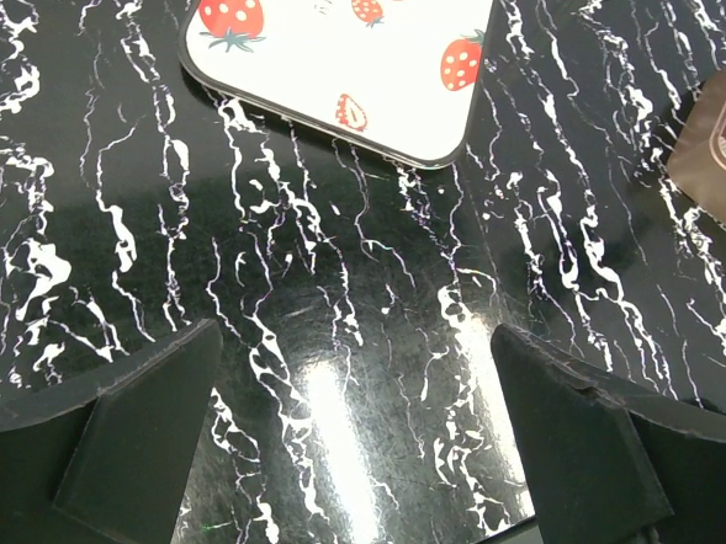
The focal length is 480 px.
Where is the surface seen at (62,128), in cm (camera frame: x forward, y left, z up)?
(36.9, 23.3, 11.2)

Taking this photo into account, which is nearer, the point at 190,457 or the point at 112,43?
the point at 190,457

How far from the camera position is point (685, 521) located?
64 mm

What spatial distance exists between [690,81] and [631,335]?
338 mm

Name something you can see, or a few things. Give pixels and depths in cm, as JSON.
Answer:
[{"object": "box", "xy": [706, 158], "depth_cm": 48.5}]

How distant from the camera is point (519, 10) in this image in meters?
0.525

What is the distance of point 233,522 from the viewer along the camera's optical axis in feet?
1.102

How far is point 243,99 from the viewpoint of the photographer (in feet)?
1.329

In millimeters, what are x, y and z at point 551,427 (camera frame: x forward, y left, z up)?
(107, -42, -35)

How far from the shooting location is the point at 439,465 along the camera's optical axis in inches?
15.10

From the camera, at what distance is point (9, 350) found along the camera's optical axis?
0.325 metres

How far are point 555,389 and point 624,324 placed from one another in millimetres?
416

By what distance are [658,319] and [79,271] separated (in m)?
0.520

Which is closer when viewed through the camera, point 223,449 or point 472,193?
point 223,449

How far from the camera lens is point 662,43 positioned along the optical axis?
57.4 centimetres

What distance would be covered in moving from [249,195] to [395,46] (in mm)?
212

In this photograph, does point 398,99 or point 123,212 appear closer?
point 123,212

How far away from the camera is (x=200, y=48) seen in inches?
15.96
